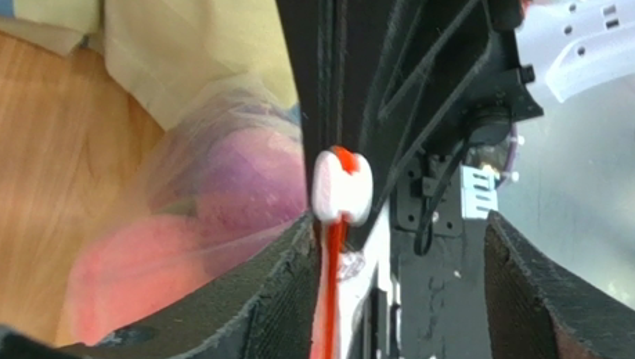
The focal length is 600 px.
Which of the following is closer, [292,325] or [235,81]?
[292,325]

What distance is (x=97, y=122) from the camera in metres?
0.428

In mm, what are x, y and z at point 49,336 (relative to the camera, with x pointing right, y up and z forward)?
(-155, -91, 381)

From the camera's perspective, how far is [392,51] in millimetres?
150

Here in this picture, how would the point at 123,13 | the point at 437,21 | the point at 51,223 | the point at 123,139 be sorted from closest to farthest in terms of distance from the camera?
the point at 437,21, the point at 123,13, the point at 51,223, the point at 123,139

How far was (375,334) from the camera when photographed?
47.0 centimetres

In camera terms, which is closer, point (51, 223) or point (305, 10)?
point (305, 10)

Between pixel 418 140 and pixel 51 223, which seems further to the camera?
pixel 51 223

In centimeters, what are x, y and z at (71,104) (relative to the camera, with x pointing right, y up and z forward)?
(-16.2, 5.1, 42.5)

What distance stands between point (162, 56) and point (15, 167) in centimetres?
11.6

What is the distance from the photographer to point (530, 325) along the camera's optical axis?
0.298 feet

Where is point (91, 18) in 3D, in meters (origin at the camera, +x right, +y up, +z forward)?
(-0.134, 0.098, 0.379)

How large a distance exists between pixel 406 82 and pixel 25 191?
0.314 meters

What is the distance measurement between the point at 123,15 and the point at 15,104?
0.100m

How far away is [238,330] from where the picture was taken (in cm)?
8.2

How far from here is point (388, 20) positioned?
13.8cm

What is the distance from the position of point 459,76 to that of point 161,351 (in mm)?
133

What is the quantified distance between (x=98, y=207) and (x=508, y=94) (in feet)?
0.945

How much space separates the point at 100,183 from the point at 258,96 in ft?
0.410

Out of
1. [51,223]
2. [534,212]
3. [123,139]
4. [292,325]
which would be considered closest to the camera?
[292,325]

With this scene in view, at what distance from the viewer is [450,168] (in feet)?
1.734

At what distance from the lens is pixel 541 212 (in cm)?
57.7

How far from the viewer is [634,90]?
0.711 metres
